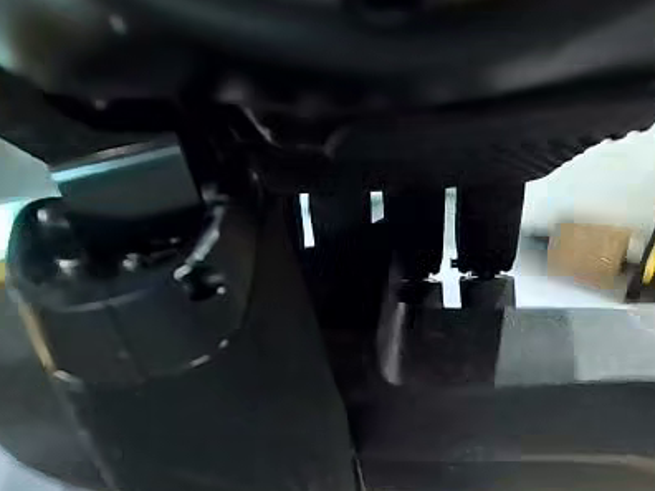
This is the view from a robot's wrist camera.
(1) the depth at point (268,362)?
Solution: Approx. 0.065 m.
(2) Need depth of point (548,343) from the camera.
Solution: Approx. 0.083 m.
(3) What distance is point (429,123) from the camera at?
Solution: Approx. 0.060 m.
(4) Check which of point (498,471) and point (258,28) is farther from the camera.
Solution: Point (498,471).
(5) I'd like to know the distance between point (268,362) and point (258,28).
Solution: Approx. 0.038 m.
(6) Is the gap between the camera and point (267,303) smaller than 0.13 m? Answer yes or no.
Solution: Yes.
